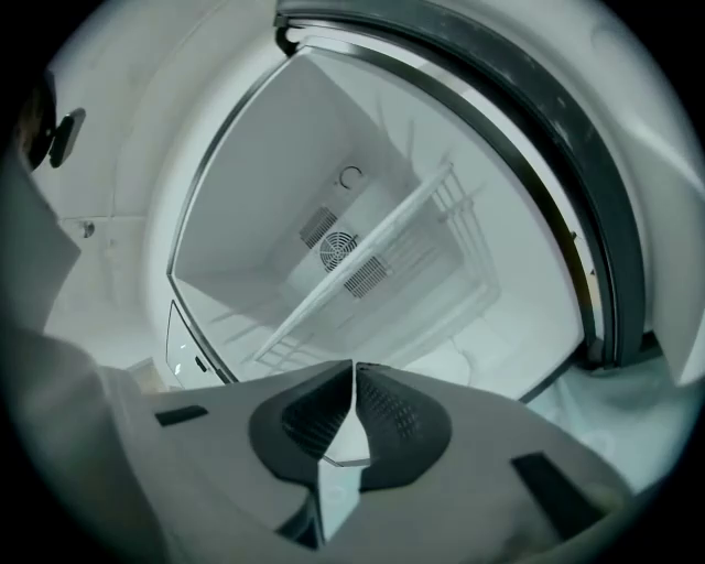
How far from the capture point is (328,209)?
315mm

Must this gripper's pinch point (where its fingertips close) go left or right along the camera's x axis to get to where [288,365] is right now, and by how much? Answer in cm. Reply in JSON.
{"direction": "left", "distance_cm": 10.8}

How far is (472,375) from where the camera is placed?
164mm

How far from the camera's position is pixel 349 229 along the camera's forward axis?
0.31 m

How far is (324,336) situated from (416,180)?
0.35 m

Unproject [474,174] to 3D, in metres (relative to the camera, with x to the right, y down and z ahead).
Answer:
(0.094, -0.083, 0.101)

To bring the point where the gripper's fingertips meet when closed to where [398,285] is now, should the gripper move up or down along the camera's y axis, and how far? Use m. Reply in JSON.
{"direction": "up", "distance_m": 0.042}

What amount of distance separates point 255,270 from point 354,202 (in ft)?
0.86

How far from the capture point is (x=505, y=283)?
0.599ft

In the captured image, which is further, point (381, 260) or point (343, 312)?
point (343, 312)

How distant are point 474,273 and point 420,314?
129 millimetres

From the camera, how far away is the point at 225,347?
20.0 cm

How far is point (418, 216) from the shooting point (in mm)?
277

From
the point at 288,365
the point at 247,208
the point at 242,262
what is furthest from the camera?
the point at 242,262

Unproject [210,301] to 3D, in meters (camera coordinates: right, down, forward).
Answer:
(-0.236, 0.035, 0.223)

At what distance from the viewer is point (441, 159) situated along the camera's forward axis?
0.12 metres

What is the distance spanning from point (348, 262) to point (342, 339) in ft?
0.86

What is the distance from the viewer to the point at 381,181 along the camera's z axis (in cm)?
28.0

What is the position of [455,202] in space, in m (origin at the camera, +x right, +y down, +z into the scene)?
(0.112, -0.087, 0.159)

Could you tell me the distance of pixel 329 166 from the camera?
27.6cm

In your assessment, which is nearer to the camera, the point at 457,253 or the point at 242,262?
the point at 457,253

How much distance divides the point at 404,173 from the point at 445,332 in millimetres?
271

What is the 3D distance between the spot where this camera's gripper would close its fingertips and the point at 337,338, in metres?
0.27

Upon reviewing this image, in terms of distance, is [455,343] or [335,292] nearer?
[455,343]

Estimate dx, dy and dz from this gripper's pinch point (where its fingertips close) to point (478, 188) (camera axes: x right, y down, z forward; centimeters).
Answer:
(11.1, -12.9, 0.4)

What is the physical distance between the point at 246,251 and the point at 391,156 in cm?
30.6

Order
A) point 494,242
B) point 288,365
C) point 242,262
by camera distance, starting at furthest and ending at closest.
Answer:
1. point 242,262
2. point 288,365
3. point 494,242
